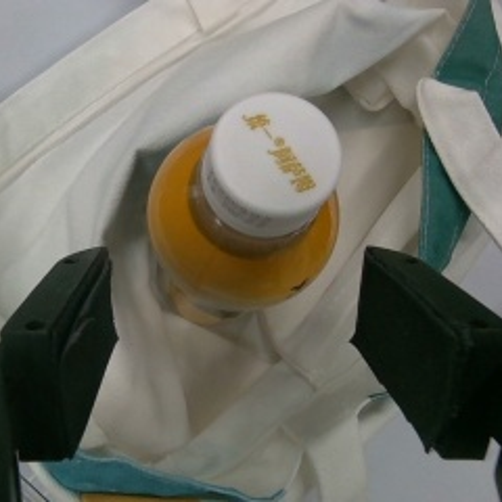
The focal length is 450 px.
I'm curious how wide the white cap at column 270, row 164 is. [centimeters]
About 2.8 cm, judging by the image.
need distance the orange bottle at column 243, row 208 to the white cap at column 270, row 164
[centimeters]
1.1 cm or so.
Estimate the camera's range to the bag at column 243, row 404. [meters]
It's 0.208 m away.
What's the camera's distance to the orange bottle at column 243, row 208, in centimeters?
Approximately 9.6 cm.
